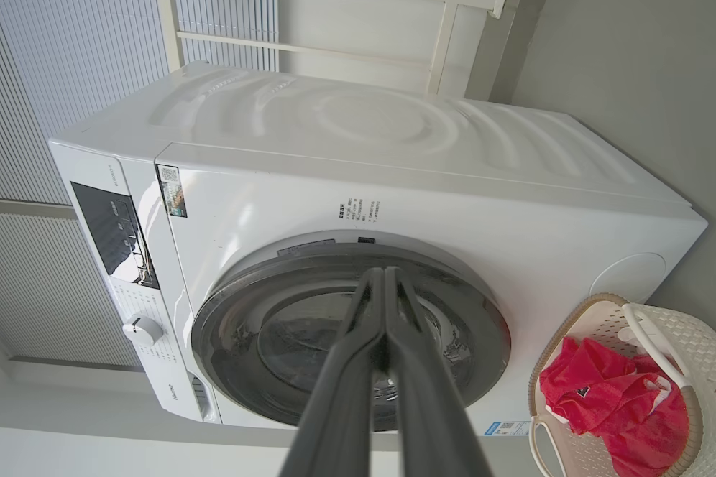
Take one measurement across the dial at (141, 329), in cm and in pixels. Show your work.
Actual size ~ 5.2 cm
Endpoints: (129, 317), (154, 342)
Size in the image = sqrt((154 - 129)**2 + (342 - 317)**2) = 35 px
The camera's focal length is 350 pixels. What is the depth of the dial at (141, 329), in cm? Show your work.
Depth = focal length * actual size / size in the image = 350 * 5.2 / 35 = 52.0 cm
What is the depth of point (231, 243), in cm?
43.5
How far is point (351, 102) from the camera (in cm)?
61.4
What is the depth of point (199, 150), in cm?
41.2
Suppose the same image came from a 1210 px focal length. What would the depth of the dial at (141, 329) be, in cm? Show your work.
Depth = focal length * actual size / size in the image = 1210 * 5.2 / 35 = 179.8 cm
